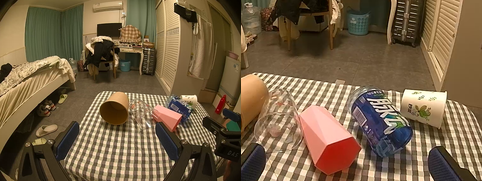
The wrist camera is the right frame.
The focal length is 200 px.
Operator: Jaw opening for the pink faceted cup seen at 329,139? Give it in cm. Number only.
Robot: 5.8
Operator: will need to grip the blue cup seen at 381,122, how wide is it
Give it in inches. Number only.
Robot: 2.4
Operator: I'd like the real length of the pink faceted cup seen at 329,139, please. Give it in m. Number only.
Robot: 0.109
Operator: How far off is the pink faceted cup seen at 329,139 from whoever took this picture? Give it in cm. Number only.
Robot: 23.4
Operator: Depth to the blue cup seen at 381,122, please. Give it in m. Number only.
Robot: 0.265
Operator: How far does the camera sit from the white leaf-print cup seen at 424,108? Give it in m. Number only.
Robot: 0.324
